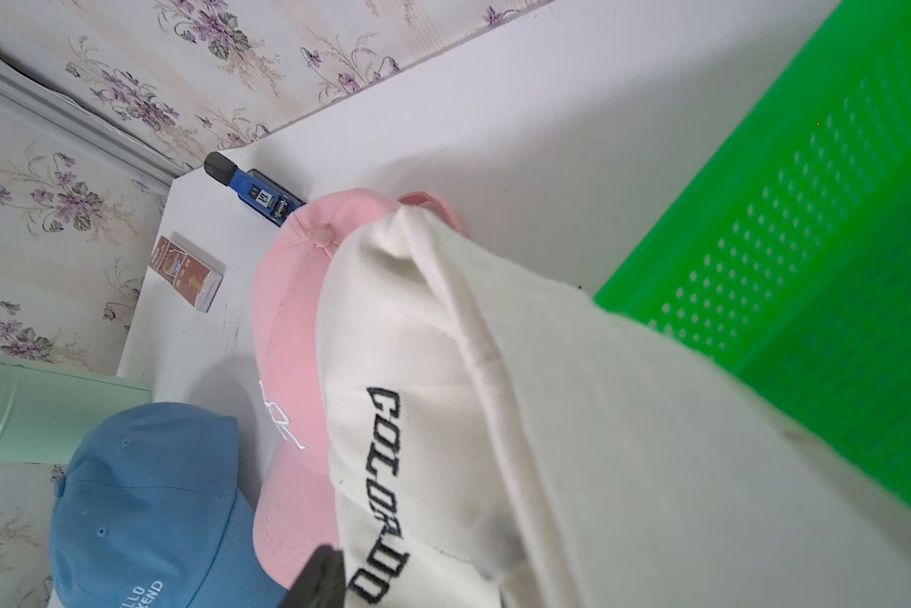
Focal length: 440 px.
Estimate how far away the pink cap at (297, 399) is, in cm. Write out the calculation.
True span ≈ 25.4 cm
Edges: (267, 572), (335, 193)
Span in the image = √((335 − 267)² + (572 − 193)²) = 385 px
Depth = focal length × true span ÷ span in the image = 440 × 25.4 ÷ 385 = 29.0 cm
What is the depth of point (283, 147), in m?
0.547
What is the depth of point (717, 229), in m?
0.156
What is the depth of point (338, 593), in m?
0.090
